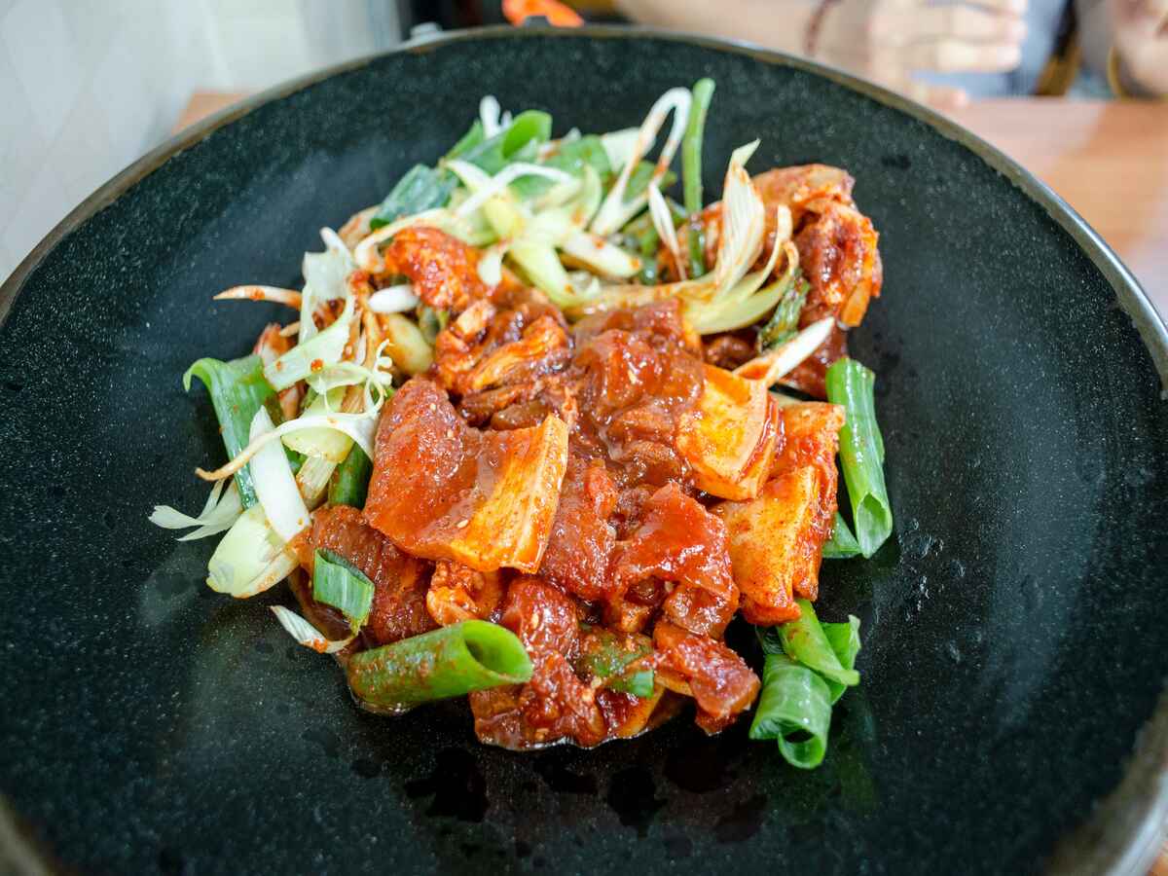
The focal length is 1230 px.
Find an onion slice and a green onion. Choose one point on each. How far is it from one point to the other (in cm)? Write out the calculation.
Onion slice: pixel (275, 483), depth ~ 27.1 cm
Green onion: pixel (862, 452), depth ~ 28.0 cm
Offset across the image ~ 13.2 cm
Depth offset = 28.0 - 27.1 = 0.9 cm
Straight-line distance = sqrt(offset across the image**2 + depth offset**2) = sqrt(13.2**2 + 0.9**2) = 13.2 cm
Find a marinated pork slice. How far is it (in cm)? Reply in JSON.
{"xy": [787, 519], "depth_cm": 26.0}
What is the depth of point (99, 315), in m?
0.275
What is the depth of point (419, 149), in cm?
35.4
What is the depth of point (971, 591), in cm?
24.7
